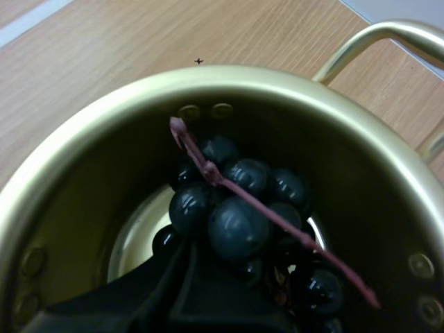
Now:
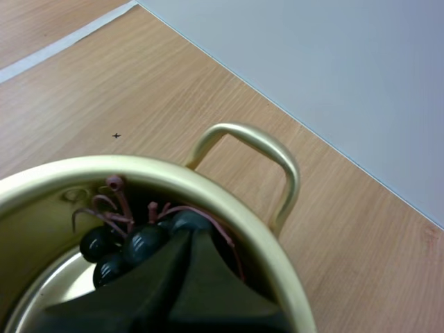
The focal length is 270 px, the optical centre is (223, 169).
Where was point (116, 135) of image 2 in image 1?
[198, 61]
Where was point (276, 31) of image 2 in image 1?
out of view
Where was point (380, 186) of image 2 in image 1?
out of view
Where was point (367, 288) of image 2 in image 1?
out of view
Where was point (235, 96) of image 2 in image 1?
[329, 18]
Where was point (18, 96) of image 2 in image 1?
[91, 15]
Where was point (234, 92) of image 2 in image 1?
[328, 14]
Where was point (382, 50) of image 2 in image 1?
out of view
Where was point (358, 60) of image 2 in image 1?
out of view
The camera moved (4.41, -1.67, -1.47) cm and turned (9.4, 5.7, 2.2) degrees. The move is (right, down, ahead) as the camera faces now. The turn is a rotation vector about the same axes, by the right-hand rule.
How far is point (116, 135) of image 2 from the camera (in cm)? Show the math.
In image 1: (198, 61)
Lens distortion: small
Corrected for the turn = (198, 61) rotated by (-9.4, -5.7, -2.2) degrees = (169, 110)
Parallax in x = 169 - 116 = 53 px
Pixels from centre = 169 - 223 = -54 px
Depth = (focal length × move right - pixels from centre × move ahead) / parallax = (270 × 4.41 - (-54) × (-1.47)) / 53 = (1190.7 - 79.38) / 53 = 1111.32 / 53 = 21.0 cm
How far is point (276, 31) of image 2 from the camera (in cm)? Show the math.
In image 1: out of view, so can't triangulate
Depth ≈ 28.0 cm
